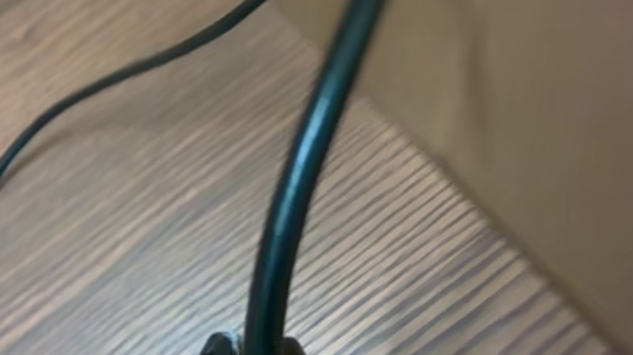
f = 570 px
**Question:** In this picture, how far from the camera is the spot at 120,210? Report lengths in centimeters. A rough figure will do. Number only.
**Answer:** 25

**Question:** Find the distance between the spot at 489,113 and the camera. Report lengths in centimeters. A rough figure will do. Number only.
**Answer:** 18

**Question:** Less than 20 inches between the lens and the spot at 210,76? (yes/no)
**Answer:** yes

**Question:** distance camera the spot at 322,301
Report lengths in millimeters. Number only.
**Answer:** 229

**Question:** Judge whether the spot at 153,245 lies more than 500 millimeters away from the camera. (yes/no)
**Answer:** no

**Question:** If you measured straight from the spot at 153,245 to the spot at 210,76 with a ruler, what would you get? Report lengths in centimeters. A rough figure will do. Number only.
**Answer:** 9

